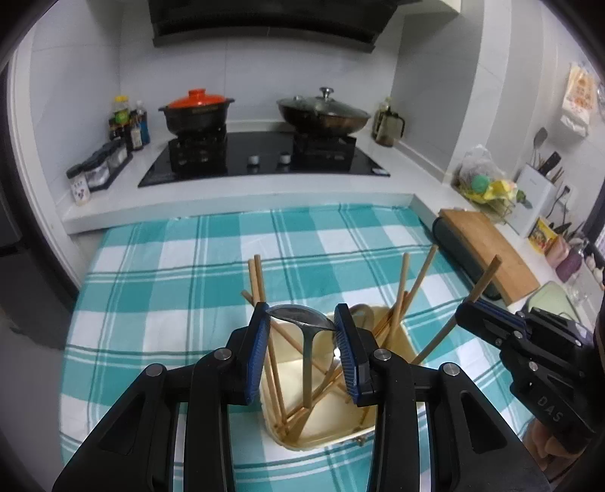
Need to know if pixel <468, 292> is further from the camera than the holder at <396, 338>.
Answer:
Yes
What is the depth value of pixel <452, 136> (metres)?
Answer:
0.643 metres
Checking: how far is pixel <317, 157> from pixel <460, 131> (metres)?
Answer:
0.536 metres
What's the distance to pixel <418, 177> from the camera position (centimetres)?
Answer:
74.0 centimetres
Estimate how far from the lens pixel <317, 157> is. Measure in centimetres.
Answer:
71.0 centimetres
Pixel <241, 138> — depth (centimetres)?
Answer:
79.8 centimetres
